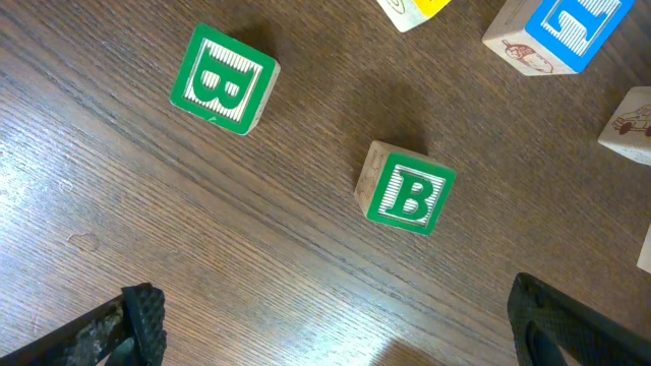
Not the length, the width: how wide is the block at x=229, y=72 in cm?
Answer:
3.1cm
